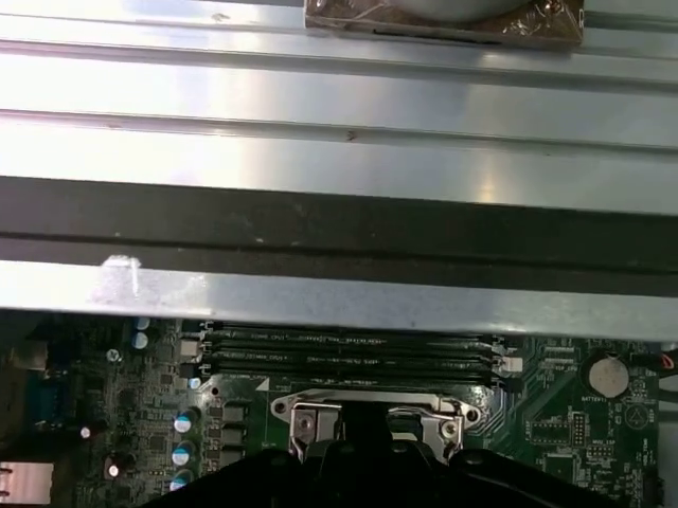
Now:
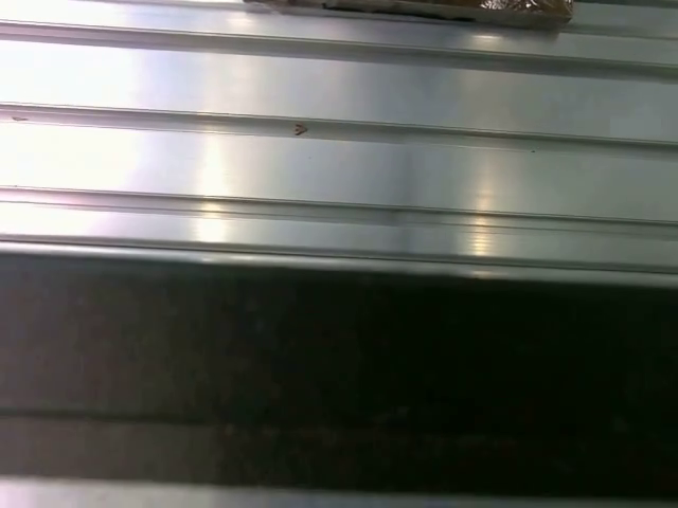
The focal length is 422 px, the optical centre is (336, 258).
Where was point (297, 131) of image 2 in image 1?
[348, 137]
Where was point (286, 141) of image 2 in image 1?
[340, 145]
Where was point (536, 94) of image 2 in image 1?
[552, 106]
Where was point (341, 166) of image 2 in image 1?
[387, 167]
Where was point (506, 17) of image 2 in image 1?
[528, 41]
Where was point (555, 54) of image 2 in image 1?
[569, 72]
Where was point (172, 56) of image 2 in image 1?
[245, 73]
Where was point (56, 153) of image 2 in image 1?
[149, 155]
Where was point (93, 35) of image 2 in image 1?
[180, 55]
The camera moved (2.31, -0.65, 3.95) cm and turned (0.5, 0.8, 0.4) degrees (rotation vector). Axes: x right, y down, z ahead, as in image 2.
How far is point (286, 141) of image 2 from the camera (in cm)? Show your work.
Same point in image 1: (340, 145)
Lens distortion: small
Without the rotation = (340, 145) rotated by (-0.5, -0.8, -0.4) degrees = (333, 149)
Parallax in x = 333 − 286 = 47 px
Pixels from centre = 333 − 336 = -3 px
Depth = (focal length × move right − pixels from centre × move ahead) ÷ parallax = (422 × 2.31 − (-3) × 3.95) ÷ 47 = (974.82 − (-11.85)) ÷ 47 = 986.67 ÷ 47 = 21.0 cm
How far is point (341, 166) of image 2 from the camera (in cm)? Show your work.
Same point in image 1: (387, 167)
Lens distortion: small
Without the rotation = (387, 167) rotated by (-0.5, -0.8, -0.4) degrees = (380, 171)
Parallax in x = 380 − 341 = 39 px
Pixels from centre = 380 − 336 = 44 px
Depth = (focal length × move right − pixels from centre × move ahead) ÷ parallax = (422 × 2.31 − 44 × 3.95) ÷ 39 = (974.82 − 173.8) ÷ 39 = 801.02 ÷ 39 = 20.5 cm
